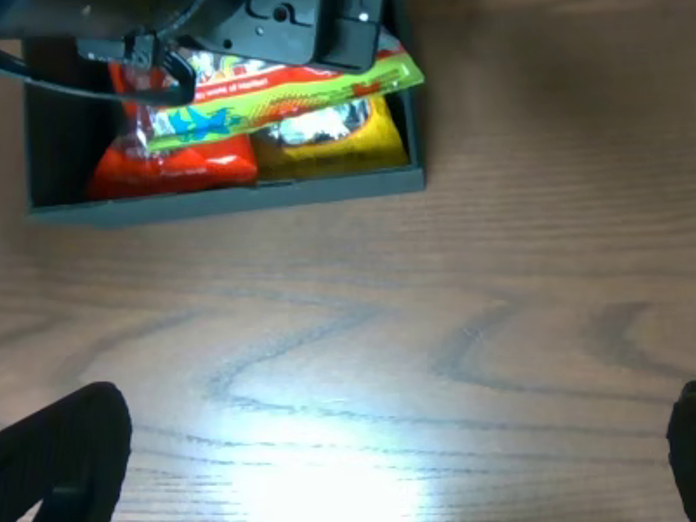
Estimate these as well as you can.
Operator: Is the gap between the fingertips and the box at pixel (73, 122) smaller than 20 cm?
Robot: No.
